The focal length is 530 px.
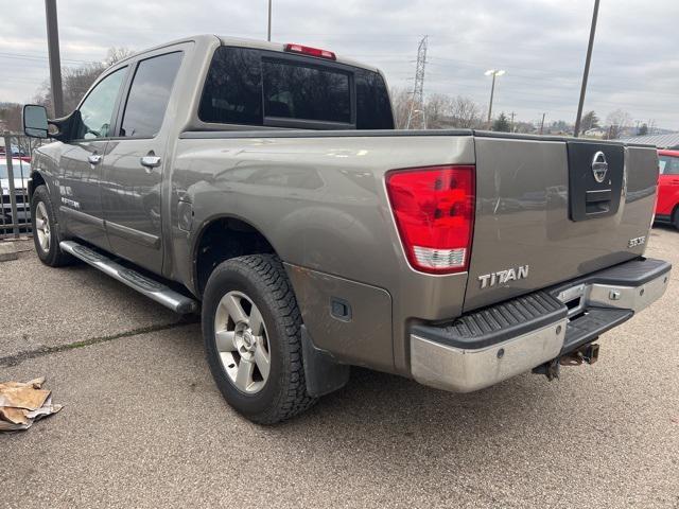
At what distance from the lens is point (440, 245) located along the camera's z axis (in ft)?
6.16

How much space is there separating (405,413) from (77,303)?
3104 mm

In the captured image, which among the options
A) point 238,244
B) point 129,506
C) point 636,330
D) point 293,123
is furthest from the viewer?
point 636,330

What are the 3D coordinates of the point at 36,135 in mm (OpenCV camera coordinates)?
(-2698, -1063, 4684)

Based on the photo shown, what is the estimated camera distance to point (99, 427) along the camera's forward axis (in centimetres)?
268

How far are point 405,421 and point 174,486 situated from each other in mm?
1228

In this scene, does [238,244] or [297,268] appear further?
[238,244]

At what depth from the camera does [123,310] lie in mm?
4410

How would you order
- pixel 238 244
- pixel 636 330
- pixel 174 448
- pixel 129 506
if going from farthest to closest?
1. pixel 636 330
2. pixel 238 244
3. pixel 174 448
4. pixel 129 506

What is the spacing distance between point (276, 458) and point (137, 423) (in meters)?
0.79

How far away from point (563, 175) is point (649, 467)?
1.48 metres

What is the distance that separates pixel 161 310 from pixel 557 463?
3.25 meters

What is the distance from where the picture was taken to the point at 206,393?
3062mm

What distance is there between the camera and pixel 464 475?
242 centimetres

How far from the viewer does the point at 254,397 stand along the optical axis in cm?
266

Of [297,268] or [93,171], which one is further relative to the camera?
[93,171]

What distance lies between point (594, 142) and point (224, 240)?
6.69 feet

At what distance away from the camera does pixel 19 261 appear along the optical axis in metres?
5.92

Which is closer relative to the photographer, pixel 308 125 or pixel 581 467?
pixel 581 467

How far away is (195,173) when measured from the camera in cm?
290

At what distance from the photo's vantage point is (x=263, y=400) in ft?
8.50

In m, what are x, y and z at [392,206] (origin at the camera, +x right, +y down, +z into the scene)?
(0.19, -0.18, 1.91)

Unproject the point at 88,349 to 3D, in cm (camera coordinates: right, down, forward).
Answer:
(-173, 66, 363)
